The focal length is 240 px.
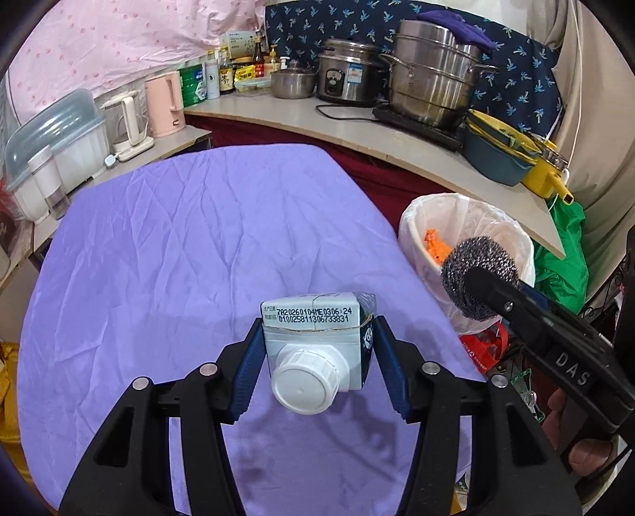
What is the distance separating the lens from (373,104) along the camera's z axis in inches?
31.10

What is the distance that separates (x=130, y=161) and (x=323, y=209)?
66.1cm

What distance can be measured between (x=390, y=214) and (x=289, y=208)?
14.96 inches

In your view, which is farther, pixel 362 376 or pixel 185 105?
pixel 185 105

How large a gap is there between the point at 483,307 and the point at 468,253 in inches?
1.50

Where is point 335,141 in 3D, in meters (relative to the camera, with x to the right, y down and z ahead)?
(0.039, -0.273, 0.530)

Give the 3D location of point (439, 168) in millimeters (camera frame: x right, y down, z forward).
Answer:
(272, -201, 476)

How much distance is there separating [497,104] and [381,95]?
0.504m

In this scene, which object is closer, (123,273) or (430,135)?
(123,273)

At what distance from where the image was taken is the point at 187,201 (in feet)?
1.211

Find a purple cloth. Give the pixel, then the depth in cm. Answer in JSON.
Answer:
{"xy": [191, 254], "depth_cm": 29.9}

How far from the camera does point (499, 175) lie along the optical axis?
1.550 ft

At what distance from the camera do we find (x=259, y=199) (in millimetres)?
386

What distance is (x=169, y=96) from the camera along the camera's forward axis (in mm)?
588

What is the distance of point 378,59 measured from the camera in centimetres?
64.0

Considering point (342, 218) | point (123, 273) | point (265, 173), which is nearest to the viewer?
point (123, 273)

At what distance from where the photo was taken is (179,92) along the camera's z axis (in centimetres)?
59.3

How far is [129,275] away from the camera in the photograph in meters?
0.262
